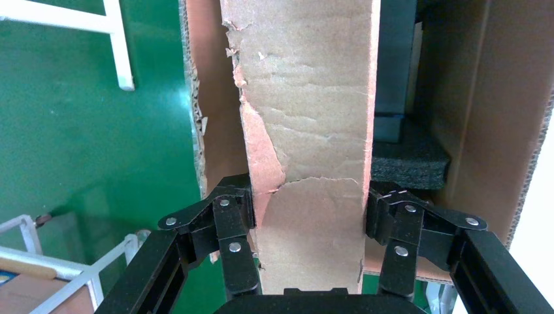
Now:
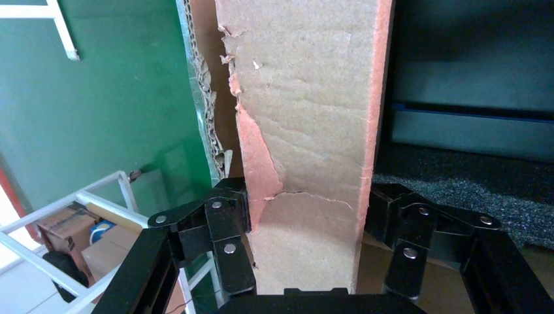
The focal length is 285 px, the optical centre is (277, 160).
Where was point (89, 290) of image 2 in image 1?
out of view
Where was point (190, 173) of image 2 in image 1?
[113, 211]
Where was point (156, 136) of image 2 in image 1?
[73, 173]
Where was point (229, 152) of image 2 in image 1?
[204, 118]
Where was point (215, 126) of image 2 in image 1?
[197, 100]
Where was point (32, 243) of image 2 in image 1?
out of view
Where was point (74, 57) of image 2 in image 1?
out of view
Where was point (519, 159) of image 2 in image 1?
[379, 142]
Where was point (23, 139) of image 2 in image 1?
out of view
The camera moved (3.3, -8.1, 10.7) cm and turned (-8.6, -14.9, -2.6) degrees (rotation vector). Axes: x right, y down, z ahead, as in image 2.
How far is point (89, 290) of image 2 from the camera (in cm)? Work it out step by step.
In image 1: out of view, so can't triangulate
Depth by eye ≈ 97.4 cm
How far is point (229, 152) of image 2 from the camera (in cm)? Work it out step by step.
In image 1: (204, 118)
Lens distortion: small
Without the rotation = (204, 118) rotated by (8.6, 14.9, 2.6) degrees = (282, 73)
Disparity in y = 73 − 152 = -79 px
Pixels from centre = 73 − 160 = -87 px
Depth = (focal length × move down − pixels from centre × move ahead) / disparity = (285 × (-8.1) − (-87) × 10.7) / (-79) = (-2308.5 − (-930.9)) / (-79) = -1377.6 / (-79) = 17.4 cm
